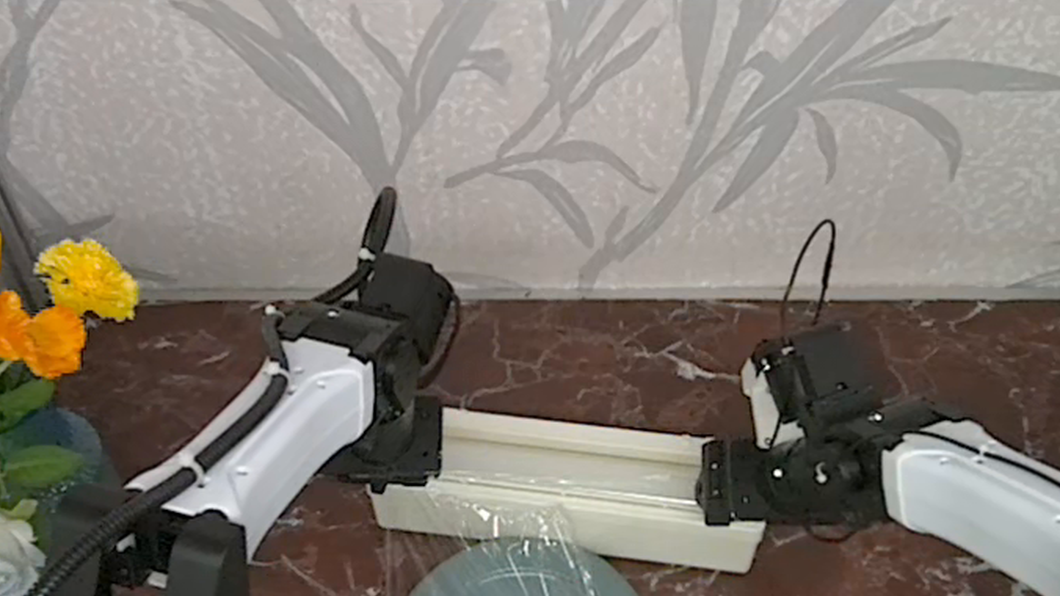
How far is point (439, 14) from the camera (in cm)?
102.2
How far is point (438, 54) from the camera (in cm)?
105.5
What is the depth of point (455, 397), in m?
1.142
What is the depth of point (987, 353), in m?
1.189
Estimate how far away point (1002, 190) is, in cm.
118.3
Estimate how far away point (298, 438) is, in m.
0.645
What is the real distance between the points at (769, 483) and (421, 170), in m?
0.499
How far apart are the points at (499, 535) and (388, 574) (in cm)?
11.2
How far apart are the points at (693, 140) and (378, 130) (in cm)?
30.7
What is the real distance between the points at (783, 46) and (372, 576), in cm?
60.6
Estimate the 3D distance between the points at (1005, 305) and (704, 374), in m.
0.353
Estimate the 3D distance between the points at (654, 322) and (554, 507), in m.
0.319
